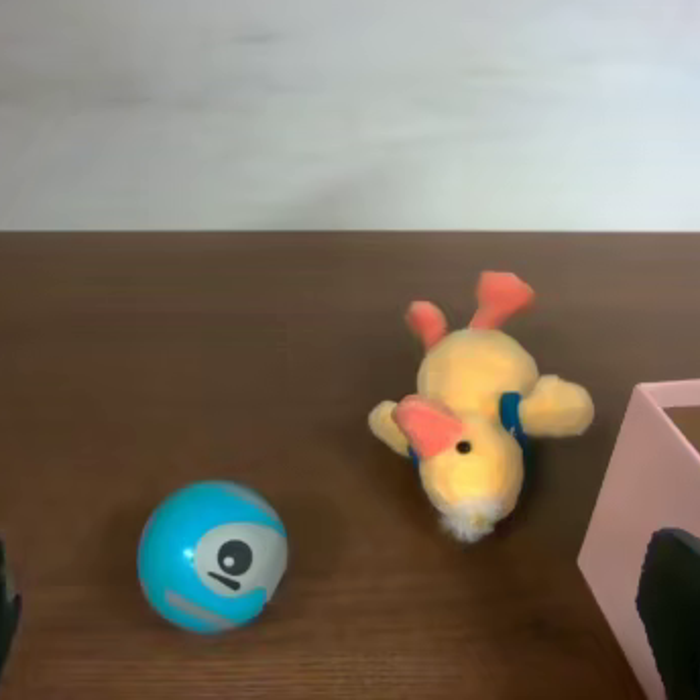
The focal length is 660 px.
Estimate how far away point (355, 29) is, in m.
0.53
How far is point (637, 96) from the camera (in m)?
0.57
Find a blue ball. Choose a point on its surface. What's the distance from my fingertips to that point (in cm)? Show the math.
Where the fingertips would meet: pixel (327, 569), depth ≈ 9.5 cm
Blue ball: pixel (212, 550), depth ≈ 24.0 cm
Ahead = object depth − fingertip depth = 24.0 − 9.5 = 14.5 cm
Right of the fingertips ≈ -4.3 cm
Down from the fingertips ≈ 4.4 cm
Straight-line distance = √(ahead² + right² + down²) = √(14.5² + (-4.3)² + 4.4²) = 15.8 cm
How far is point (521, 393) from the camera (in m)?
0.33
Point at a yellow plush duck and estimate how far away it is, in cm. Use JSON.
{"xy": [487, 403], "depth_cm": 32.8}
